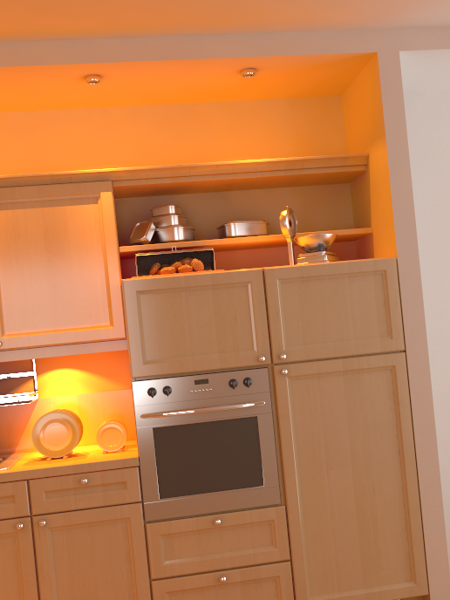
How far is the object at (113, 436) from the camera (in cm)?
342.8
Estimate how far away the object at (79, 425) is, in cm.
353.3
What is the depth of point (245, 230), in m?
3.715
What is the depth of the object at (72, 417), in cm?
344.9
